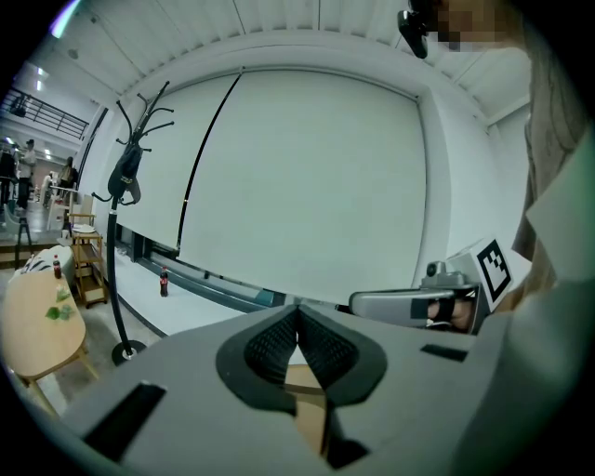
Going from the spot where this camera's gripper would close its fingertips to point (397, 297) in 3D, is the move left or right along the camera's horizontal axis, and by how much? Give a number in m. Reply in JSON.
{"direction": "right", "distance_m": 0.088}

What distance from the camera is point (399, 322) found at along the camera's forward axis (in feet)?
0.345

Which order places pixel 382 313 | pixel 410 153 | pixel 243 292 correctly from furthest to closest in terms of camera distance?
pixel 243 292
pixel 410 153
pixel 382 313

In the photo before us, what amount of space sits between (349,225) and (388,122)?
2.988 ft

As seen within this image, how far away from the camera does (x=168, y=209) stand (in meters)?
0.894

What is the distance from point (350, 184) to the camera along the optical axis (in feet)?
2.667

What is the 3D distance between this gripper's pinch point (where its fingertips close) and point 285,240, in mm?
734

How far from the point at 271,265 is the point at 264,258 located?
5.7 cm

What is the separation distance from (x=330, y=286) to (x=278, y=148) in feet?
3.138

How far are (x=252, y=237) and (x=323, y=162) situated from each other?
0.653 meters

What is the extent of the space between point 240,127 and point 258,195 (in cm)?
59.1

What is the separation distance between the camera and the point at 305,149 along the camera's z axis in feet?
2.713

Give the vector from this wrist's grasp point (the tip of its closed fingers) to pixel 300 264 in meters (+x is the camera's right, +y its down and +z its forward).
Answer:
(0.014, 0.106, 0.724)

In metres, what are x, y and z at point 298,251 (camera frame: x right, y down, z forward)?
(0.011, 0.081, 0.834)

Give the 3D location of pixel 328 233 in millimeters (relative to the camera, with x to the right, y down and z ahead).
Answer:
(188, -25, 824)

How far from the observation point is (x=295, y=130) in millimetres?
829

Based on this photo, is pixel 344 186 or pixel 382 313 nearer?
pixel 382 313

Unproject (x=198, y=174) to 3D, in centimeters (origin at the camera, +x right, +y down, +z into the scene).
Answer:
(-73.9, -47.9, 87.5)

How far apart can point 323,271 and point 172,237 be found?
1163 millimetres

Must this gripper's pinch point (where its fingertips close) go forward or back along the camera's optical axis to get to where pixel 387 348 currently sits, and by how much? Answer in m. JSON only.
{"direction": "back", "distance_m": 0.068}

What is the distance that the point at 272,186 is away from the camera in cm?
84.1

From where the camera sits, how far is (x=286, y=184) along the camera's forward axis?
836 millimetres

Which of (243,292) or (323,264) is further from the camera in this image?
(243,292)

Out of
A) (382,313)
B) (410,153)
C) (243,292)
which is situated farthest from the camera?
(243,292)

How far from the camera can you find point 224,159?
86.1 centimetres

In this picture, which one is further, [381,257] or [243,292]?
[243,292]

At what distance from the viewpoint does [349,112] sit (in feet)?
2.642
